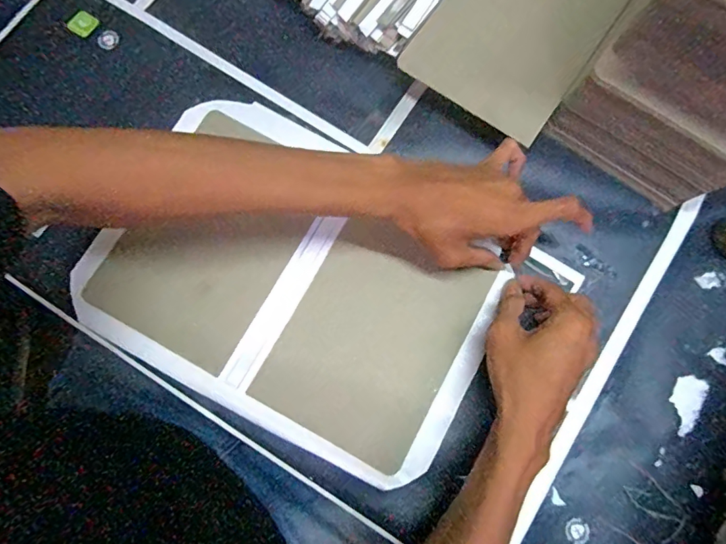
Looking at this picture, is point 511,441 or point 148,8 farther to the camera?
point 148,8

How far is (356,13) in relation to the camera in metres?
0.442

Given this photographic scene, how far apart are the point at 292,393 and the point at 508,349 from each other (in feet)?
0.611

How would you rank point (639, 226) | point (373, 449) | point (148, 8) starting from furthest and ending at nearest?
point (148, 8) > point (639, 226) > point (373, 449)

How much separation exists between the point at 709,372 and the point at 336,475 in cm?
34.2

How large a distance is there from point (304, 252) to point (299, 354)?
0.303 feet

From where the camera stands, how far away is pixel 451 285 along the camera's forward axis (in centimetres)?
42.9

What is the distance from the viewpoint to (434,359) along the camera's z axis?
416 millimetres

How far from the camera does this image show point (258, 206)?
32.1cm

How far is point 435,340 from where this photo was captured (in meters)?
0.420

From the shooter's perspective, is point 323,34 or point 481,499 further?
point 323,34

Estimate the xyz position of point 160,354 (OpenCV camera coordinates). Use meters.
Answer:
(-0.176, 0.071, 0.419)

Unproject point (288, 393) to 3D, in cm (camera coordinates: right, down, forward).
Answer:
(-6.4, 10.5, 41.2)

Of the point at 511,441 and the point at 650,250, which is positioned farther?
the point at 650,250

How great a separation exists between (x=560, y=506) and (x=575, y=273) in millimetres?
203

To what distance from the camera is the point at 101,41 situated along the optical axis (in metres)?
0.480

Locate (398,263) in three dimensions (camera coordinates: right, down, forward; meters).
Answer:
(0.033, -0.008, 0.436)

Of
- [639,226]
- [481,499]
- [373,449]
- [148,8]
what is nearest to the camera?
[481,499]

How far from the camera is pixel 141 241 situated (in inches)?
17.31

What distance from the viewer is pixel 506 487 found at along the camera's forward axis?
1.060ft

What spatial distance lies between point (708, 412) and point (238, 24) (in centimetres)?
57.4

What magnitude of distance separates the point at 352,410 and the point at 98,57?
0.432 metres

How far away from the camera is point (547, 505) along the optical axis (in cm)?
39.0
